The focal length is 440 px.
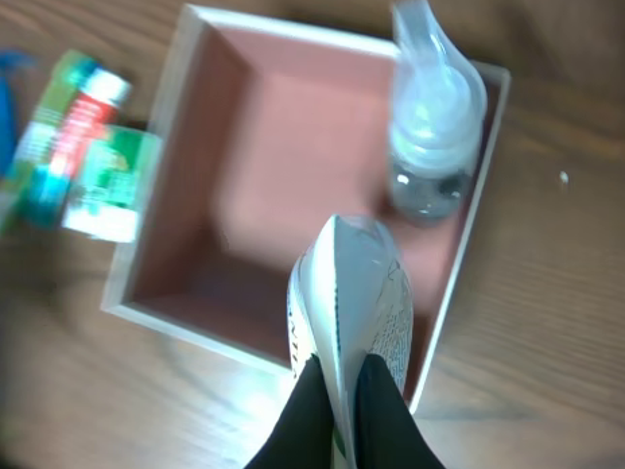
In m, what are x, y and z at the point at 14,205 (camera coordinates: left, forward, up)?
(0.261, 0.403, 0.026)

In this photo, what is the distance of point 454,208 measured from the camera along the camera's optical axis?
22.1cm

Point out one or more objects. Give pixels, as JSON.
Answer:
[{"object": "clear pump bottle", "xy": [434, 126]}, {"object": "white tube", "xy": [348, 307]}]

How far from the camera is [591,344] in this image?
0.287 m

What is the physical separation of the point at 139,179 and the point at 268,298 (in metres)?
0.134

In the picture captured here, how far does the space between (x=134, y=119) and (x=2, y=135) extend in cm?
13.3

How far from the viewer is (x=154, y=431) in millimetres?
367

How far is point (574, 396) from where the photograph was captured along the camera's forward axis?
28.9cm

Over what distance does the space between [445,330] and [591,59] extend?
0.220 meters

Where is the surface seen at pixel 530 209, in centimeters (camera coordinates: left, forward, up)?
(-15.6, 30.0, 1.8)

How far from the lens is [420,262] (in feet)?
1.034

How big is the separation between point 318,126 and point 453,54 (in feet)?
0.609

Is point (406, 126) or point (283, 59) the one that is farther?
point (283, 59)

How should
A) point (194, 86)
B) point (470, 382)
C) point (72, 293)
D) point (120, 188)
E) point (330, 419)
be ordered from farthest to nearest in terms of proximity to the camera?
point (72, 293)
point (120, 188)
point (470, 382)
point (194, 86)
point (330, 419)

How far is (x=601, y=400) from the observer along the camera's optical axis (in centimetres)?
28.4

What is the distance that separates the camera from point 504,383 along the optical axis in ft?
0.987

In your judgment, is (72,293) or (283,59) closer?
(283,59)

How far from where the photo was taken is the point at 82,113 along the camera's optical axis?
36.9 cm
